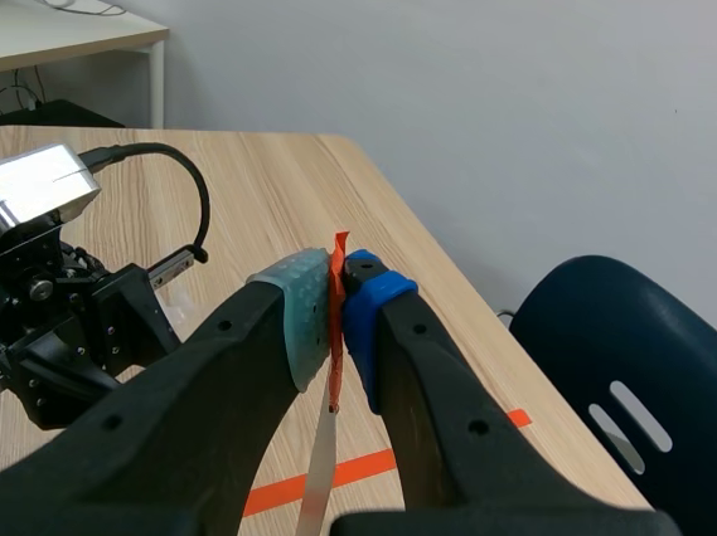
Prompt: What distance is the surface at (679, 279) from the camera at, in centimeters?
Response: 102.9

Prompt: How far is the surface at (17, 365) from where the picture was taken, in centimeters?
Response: 25.3

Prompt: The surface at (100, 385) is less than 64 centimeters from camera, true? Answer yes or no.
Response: yes

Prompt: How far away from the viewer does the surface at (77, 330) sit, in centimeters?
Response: 27.7

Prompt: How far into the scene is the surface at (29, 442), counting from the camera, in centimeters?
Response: 41.5

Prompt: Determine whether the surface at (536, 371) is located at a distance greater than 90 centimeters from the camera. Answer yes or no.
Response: no

